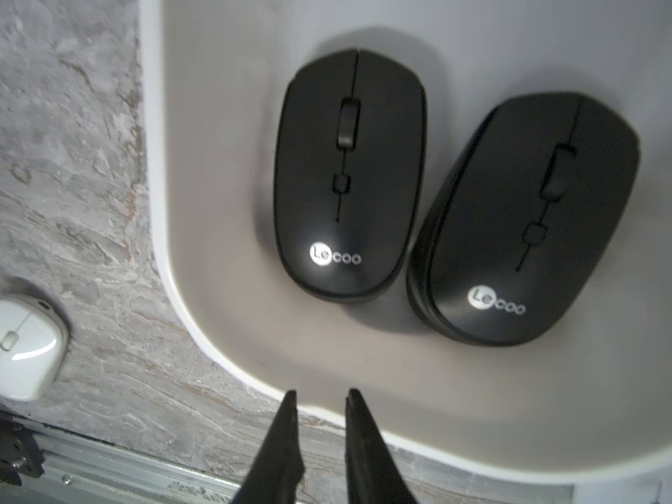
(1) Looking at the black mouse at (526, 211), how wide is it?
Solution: 5.8 cm.
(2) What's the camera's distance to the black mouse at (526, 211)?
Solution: 9.1 cm.
